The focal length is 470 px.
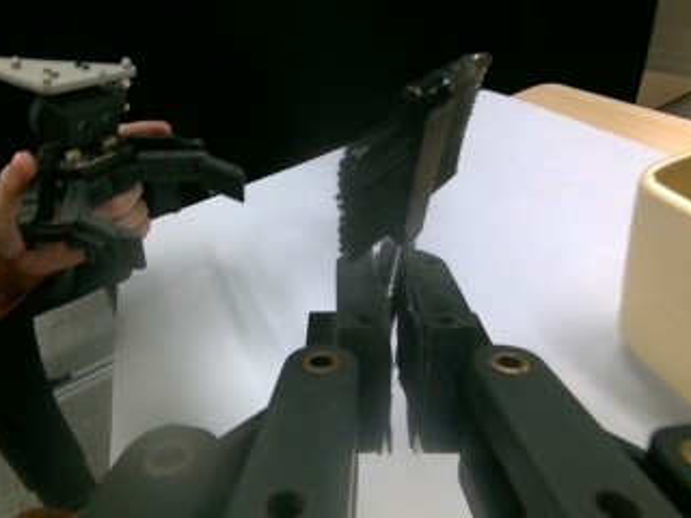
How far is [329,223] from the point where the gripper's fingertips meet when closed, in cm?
34.5

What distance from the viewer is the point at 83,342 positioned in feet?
5.066

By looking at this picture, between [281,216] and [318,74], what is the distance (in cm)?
42.6

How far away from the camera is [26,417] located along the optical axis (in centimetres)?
48.0

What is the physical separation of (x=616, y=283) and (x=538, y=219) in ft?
0.298

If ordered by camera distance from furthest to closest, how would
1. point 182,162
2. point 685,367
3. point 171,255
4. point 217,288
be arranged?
point 171,255
point 217,288
point 182,162
point 685,367

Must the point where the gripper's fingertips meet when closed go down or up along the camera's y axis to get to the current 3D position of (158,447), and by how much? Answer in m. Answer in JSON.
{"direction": "down", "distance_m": 0.018}

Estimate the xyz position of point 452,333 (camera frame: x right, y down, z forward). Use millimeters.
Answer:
(18, 12, 77)

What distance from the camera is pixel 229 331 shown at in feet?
1.200

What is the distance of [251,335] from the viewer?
0.357m

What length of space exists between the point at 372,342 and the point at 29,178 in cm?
30.2

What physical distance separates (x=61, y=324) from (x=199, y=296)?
153.7 centimetres

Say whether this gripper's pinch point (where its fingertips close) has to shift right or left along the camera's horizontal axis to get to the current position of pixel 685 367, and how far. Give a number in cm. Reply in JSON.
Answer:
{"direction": "right", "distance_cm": 15.1}

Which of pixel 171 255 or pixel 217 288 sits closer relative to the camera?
pixel 217 288

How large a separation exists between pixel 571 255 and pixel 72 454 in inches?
22.29

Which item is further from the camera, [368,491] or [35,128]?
[35,128]

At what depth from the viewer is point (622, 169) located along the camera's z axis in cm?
40.3

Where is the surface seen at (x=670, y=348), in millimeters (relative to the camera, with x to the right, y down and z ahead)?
(156, 43, 224)

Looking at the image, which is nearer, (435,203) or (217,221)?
(435,203)

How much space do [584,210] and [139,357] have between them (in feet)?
1.219

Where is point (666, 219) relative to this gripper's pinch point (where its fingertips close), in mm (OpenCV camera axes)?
(127, -23, 85)

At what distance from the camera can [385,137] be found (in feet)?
0.250

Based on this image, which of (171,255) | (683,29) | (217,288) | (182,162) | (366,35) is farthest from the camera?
(683,29)

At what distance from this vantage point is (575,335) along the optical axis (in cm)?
28.4

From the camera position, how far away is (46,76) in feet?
0.918

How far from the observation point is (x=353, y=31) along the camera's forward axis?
0.801 m

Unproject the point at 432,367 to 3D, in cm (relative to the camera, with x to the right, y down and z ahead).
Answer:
(1.5, 1.8, 7.9)
